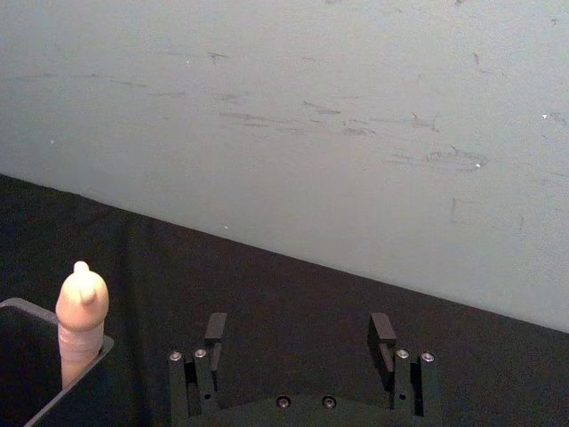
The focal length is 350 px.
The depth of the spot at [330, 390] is 279 millimetres.
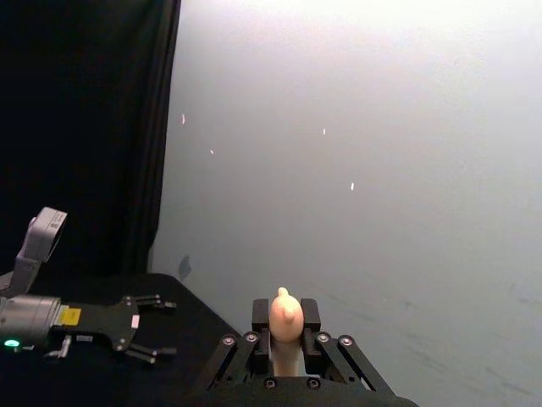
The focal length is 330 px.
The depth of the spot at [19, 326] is 372 millimetres.
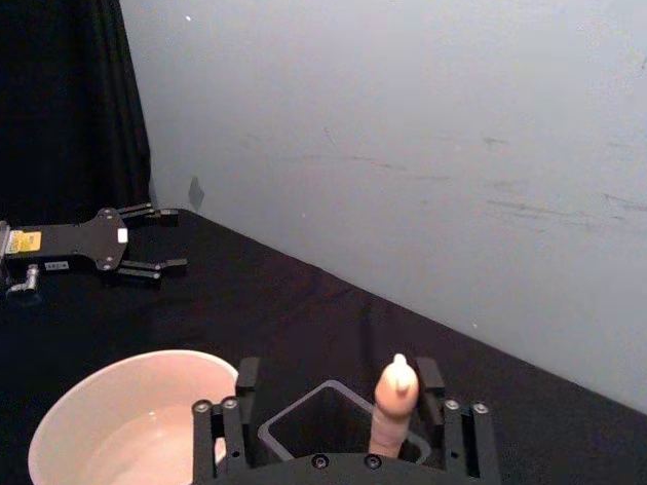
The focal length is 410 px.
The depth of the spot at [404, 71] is 439 millimetres.
